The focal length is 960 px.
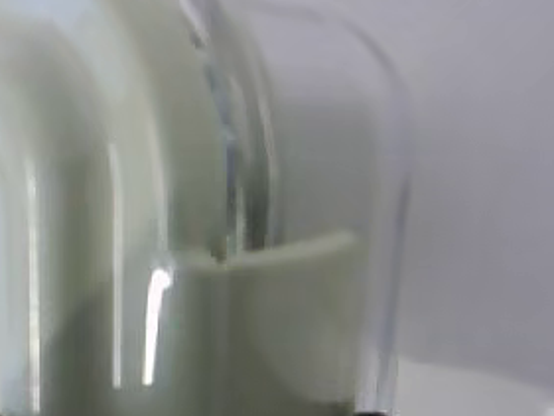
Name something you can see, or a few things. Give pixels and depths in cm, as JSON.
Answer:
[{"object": "lunch box", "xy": [42, 194], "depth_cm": 9.2}]

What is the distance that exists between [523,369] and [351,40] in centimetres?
5.2

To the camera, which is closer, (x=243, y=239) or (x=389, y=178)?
(x=243, y=239)

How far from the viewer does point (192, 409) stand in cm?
9.0

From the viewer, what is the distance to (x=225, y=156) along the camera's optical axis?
9.0 cm

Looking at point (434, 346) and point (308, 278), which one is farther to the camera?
point (434, 346)

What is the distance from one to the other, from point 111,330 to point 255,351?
0.57 inches

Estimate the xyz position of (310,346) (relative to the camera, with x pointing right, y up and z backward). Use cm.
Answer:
(0.3, -1.4, -9.7)

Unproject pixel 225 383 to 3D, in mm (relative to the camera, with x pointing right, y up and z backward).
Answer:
(-5, -17, -90)

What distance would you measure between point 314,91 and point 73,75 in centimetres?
6.2

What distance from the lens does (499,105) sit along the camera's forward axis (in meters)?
0.129

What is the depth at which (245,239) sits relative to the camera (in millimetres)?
92

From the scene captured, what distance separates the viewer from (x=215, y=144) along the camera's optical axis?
3.52 inches

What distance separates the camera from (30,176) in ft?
0.305

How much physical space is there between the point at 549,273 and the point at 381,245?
0.026 m

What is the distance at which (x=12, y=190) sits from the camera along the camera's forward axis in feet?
0.315

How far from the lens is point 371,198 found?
14.4 centimetres
